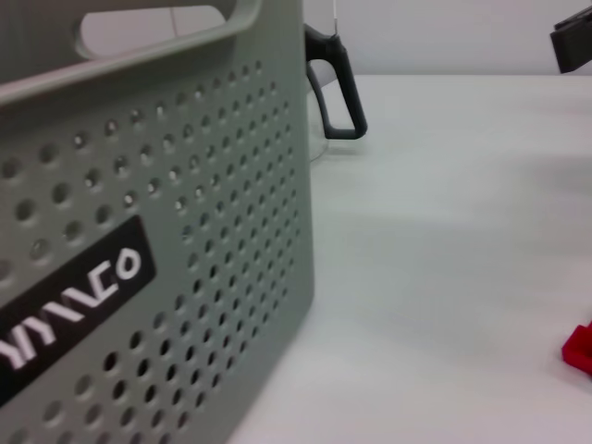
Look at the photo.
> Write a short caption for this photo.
Grey perforated basket on a white table
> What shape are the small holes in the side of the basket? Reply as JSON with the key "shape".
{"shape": "round"}
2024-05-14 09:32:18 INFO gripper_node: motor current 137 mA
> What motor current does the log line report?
137 mA
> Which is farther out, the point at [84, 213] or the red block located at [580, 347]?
Farther: the red block located at [580, 347]
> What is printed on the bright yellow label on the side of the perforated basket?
The label is black, not yellow, and it has white lettering on it.
